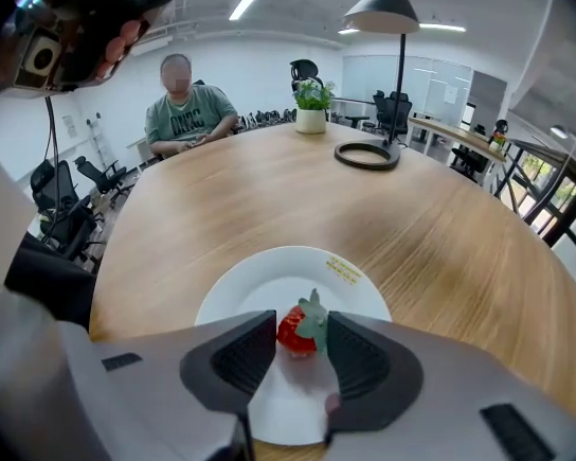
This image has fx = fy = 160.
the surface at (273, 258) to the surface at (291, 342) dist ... 3 inches.
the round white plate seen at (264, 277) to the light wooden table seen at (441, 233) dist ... 9 inches.
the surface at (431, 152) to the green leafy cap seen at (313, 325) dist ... 170 inches.
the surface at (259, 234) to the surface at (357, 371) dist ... 6 inches.
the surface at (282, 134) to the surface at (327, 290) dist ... 22 inches.
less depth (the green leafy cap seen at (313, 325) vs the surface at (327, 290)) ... The green leafy cap seen at (313, 325).
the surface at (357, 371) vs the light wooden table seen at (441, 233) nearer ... The surface at (357, 371).
